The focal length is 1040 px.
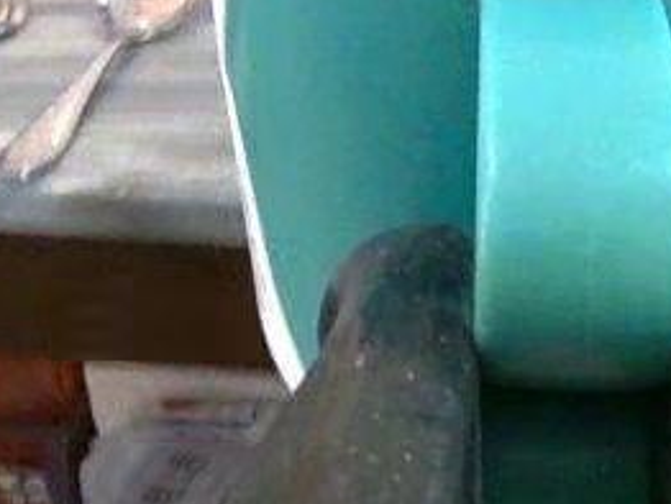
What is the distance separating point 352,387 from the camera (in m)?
0.069

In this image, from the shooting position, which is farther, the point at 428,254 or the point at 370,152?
the point at 370,152

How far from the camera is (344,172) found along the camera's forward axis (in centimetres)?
11.1

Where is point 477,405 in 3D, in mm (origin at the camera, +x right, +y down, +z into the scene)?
(10, 10, 70)

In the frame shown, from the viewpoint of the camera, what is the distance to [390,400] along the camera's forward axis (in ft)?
0.219

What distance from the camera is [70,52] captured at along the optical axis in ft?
1.391

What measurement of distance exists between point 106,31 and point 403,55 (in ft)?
1.215

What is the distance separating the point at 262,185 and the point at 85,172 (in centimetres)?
22.0

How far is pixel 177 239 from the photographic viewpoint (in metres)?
0.332

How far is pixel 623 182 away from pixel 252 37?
0.180 ft

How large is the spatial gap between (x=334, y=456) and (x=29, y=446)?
1.034 m

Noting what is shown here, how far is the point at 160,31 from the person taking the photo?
1.433ft

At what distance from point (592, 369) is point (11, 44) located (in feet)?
1.312

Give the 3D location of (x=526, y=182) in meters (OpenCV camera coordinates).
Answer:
(0.013, -0.005, 0.071)

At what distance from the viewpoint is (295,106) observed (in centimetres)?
11.1

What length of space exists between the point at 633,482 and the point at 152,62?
35.9 centimetres

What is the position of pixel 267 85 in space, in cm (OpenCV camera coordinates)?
(-0.7, -1.8, 11.5)

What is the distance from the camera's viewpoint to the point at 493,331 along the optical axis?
0.238 feet

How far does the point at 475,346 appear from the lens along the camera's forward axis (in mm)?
74
